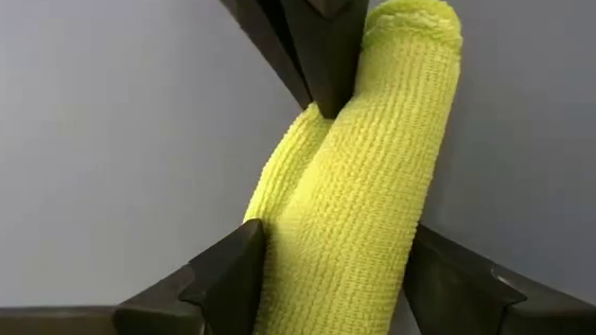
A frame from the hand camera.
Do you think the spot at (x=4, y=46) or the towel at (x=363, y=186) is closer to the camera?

the towel at (x=363, y=186)

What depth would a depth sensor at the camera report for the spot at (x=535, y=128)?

8.9 cm

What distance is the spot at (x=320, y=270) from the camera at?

8.7 cm

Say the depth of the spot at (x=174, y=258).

11.8 cm

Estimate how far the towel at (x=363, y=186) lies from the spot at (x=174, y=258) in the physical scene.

7.2 cm

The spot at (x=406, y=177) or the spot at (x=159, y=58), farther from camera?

the spot at (x=159, y=58)

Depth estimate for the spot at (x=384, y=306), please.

8.8 cm

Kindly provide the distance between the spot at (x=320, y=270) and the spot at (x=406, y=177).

3.3 cm

